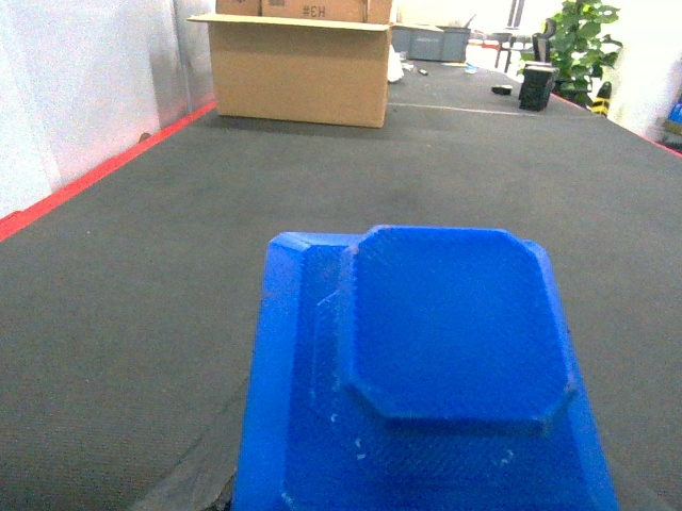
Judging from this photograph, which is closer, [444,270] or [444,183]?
[444,270]

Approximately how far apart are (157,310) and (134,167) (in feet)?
1.61

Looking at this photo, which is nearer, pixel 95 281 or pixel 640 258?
pixel 95 281

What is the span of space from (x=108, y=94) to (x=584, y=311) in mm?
921

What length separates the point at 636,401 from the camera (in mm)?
375

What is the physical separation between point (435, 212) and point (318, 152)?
364mm

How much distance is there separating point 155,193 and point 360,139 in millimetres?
537

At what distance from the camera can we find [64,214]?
2.099ft

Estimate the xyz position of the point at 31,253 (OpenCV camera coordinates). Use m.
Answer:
(-0.405, -0.016, 0.542)

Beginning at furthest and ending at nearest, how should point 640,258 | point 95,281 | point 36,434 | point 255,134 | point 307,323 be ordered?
point 255,134
point 640,258
point 95,281
point 36,434
point 307,323

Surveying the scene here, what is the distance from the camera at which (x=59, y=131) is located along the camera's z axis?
72.2 centimetres

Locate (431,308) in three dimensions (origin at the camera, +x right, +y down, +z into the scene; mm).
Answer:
(12, 6, 64)

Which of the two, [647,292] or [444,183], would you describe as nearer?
[647,292]

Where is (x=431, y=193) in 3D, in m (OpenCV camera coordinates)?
(0.147, -0.134, 0.785)

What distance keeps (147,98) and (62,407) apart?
0.87 meters

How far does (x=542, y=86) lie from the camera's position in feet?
4.97

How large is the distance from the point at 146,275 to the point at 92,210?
237 millimetres

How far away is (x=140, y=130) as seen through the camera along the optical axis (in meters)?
0.98

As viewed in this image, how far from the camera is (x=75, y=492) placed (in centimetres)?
29.2

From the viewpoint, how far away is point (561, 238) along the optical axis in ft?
2.15

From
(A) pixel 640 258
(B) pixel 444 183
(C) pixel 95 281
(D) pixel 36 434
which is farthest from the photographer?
(B) pixel 444 183

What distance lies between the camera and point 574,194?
0.83m

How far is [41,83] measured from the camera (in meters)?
0.67
